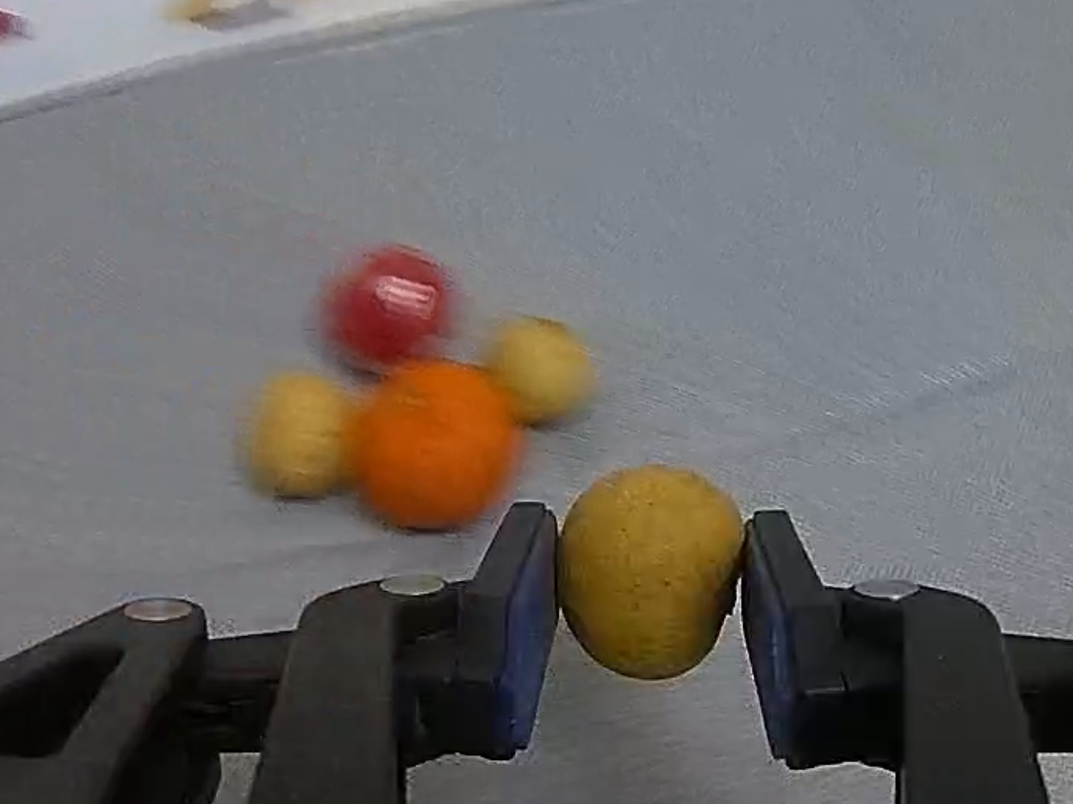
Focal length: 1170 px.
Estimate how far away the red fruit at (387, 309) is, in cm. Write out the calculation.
Actual span ≈ 3.1 cm
Edges: (340, 353), (437, 265)
Span in pixels = √((437 - 340)² + (353 - 265)²) = 131 px
Depth = focal length · actual span / span in pixels = 1170 · 3.1 / 131 = 27.7 cm
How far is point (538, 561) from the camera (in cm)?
12.4
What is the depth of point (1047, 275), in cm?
28.8
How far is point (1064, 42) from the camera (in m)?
0.370
